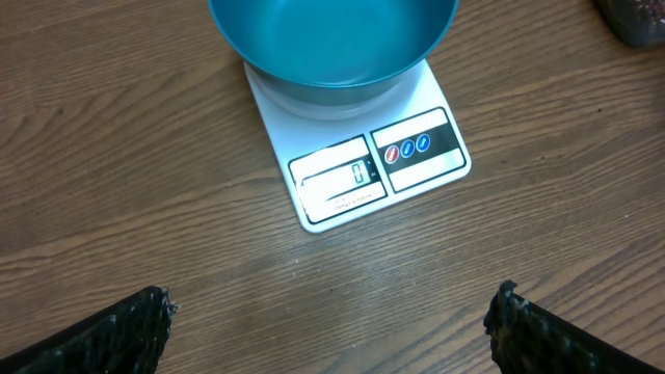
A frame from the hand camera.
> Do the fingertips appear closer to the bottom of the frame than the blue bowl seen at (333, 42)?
yep
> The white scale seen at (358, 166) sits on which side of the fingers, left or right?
right
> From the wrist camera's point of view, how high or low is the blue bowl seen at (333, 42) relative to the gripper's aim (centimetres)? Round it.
up: 6 centimetres
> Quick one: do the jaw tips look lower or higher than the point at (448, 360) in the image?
higher
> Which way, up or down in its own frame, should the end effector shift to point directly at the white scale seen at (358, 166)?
down
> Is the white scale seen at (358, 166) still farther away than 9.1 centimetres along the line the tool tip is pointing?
yep
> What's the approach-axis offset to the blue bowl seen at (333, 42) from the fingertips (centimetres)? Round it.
24 centimetres
